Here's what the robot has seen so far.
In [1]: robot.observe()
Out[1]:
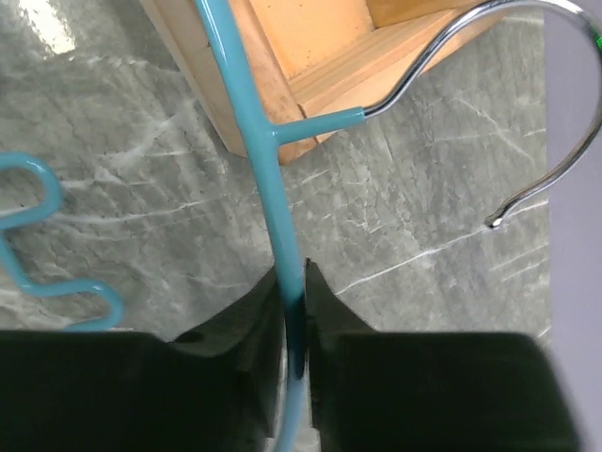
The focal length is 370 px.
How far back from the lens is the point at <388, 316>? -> 10.1 inches
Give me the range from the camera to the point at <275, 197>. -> 3.9 inches
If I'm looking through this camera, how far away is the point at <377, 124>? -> 8.2 inches
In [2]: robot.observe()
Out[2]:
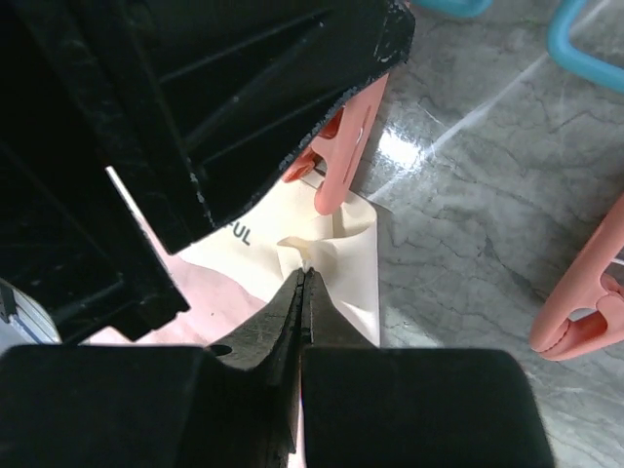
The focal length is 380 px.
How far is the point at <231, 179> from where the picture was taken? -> 3.2 inches
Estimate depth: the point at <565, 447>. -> 5.4 inches
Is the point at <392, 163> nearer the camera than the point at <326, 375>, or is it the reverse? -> the point at <326, 375>
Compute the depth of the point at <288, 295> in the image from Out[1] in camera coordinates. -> 4.5 inches
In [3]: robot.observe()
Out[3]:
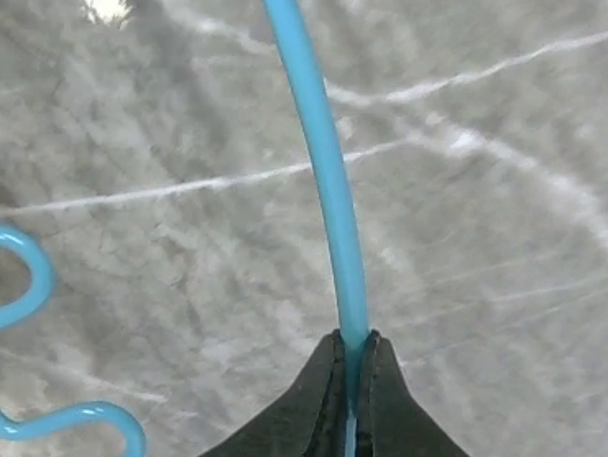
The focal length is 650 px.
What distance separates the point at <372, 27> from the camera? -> 10.6 inches
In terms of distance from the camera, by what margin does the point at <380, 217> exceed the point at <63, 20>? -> 1.5 inches
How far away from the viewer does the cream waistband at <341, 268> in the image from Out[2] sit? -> 5.9 inches
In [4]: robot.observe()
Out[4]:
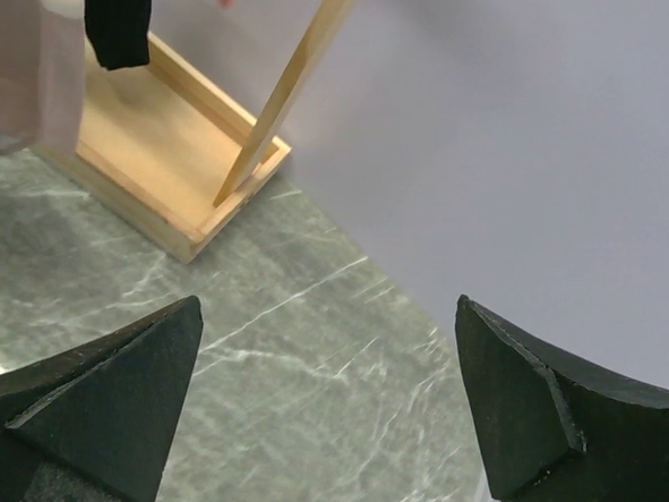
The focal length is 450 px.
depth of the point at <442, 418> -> 25.2 inches
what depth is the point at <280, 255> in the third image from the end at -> 6.7 inches
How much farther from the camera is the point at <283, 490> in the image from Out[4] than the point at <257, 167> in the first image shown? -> 15.2 inches
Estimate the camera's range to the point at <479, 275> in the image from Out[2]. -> 5.1 inches
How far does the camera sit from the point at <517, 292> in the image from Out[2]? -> 5.0 inches
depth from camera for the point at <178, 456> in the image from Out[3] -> 10.8 inches
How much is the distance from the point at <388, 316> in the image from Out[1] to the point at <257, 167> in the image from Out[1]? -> 7.6 inches
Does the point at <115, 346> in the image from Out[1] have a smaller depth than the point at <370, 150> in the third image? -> yep
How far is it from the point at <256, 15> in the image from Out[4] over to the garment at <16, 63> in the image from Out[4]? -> 13.9 inches
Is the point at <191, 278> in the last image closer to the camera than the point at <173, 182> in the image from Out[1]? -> nope
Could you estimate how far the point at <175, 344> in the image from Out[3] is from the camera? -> 10.5 inches
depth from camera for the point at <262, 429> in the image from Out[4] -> 19.7 inches
